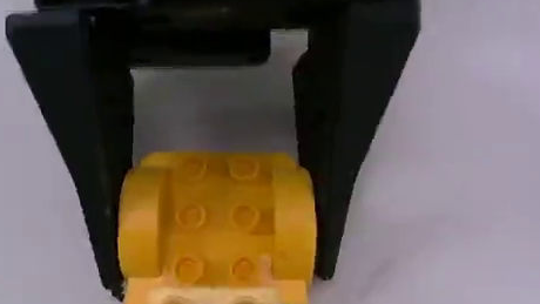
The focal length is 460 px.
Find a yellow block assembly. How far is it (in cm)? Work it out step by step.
Pixel: (218, 231)
Endpoints: (126, 297), (306, 297)
Span in the image = 306 - 126 = 180 px
True span ~ 4.5 cm
Distance = focal length * true span / span in the image = 460 * 4.5 / 180 = 11.5 cm
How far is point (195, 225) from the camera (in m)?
0.123
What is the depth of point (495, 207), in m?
0.156
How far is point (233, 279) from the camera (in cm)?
11.4
